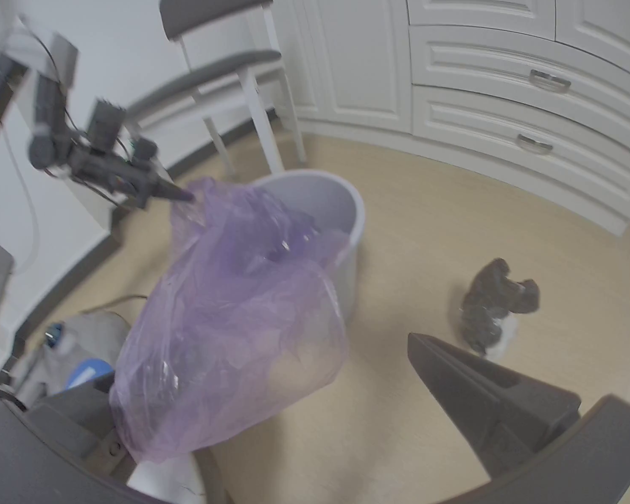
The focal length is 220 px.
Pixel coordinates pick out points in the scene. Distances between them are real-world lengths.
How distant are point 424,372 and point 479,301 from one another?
273 millimetres

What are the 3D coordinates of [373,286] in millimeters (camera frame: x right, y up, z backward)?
(125, -73, -463)

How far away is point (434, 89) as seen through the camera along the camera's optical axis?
515 millimetres

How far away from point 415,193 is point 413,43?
45.5cm

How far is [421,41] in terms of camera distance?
424 mm

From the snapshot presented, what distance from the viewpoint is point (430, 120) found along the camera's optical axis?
602mm

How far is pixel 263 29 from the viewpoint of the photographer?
69.2 centimetres

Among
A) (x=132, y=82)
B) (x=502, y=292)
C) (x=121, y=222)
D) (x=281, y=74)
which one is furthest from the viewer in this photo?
(x=121, y=222)

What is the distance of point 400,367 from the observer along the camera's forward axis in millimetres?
351

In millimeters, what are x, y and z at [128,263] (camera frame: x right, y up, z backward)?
(-720, -60, -687)

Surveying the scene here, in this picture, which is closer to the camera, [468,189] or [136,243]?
[468,189]

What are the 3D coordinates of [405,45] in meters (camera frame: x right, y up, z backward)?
(0.282, 0.602, -0.460)

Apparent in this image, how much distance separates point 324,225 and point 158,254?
63.6cm

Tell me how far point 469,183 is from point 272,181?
2.029 ft

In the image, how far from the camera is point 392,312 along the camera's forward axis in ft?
1.369

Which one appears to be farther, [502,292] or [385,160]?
[385,160]

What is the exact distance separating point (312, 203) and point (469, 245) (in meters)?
0.391

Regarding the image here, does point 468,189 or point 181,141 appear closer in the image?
point 468,189

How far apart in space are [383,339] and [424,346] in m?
0.337

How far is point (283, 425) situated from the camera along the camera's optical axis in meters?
0.323

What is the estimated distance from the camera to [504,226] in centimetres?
47.3

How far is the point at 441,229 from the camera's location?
1.693 feet

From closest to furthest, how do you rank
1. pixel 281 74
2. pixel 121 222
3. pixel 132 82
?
pixel 281 74, pixel 132 82, pixel 121 222
